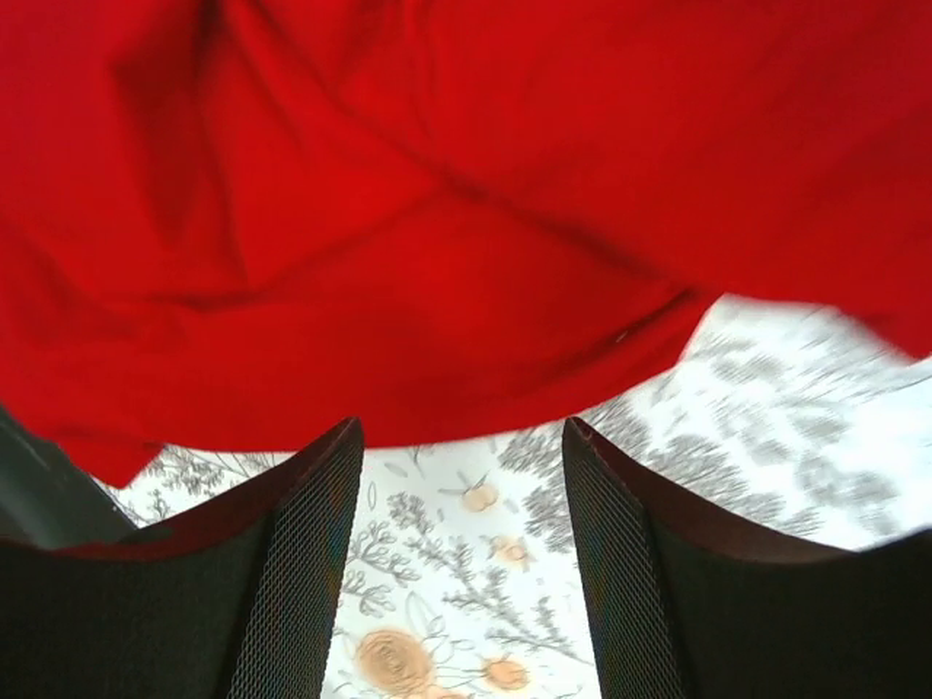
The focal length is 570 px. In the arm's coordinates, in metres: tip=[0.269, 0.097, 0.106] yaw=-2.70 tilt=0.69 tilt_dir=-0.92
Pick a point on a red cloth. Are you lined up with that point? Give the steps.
Red cloth: pixel (447, 219)
Going straight down, the gripper lands at: (499, 364)
Error right in the picture ≈ -0.019 m
Error up in the picture ≈ 0.055 m
Picture right, in the arm's axes = (cos(yaw), sin(yaw)) = (cos(-2.70), sin(-2.70)) = (-0.904, -0.427)
Picture up, in the arm's axes = (-sin(yaw), cos(yaw)) = (0.427, -0.904)
Move = error right × picture right + error up × picture up = -0.019 × (-0.904, -0.427) + 0.055 × (0.427, -0.904) = (0.041, -0.042) m
Goal = tip + move = (0.269, 0.097) + (0.041, -0.042) = (0.310, 0.055) m
Length of the move = √(0.041² + (-0.042)²) = 0.059 m
Lined up (within 0.02 m)? 0.059 ≥ 0.02, so no
